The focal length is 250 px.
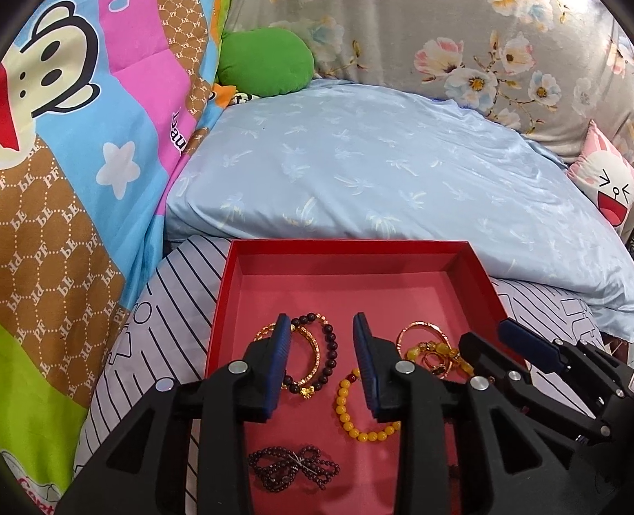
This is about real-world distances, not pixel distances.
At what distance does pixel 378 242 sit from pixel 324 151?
0.693 feet

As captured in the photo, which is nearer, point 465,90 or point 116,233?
point 116,233

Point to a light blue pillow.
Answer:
(382,164)

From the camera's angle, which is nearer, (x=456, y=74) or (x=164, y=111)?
(x=164, y=111)

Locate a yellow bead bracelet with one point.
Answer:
(354, 414)

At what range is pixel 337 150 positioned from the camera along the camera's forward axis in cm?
37.6

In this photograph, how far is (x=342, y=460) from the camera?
13.8 centimetres

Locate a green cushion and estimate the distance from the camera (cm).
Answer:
[263,62], 57.6 cm

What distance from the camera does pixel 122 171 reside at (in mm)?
194

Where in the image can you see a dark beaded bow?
(294,471)

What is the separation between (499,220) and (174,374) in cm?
43.7

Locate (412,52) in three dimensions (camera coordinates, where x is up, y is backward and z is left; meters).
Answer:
(0.728, -0.622, -0.338)

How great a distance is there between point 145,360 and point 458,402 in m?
0.237

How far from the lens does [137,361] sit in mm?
173

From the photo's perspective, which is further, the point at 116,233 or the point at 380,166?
the point at 380,166

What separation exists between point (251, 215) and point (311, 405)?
0.199 metres

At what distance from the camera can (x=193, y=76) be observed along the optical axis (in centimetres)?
29.6

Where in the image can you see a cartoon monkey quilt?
[76,152]

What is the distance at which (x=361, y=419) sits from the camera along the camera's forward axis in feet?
0.530

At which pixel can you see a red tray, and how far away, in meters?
[345,250], 0.233 meters

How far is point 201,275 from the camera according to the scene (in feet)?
0.810

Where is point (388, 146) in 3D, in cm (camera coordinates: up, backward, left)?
(19.8, -40.7, -12.8)

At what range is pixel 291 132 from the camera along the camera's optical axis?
416 millimetres
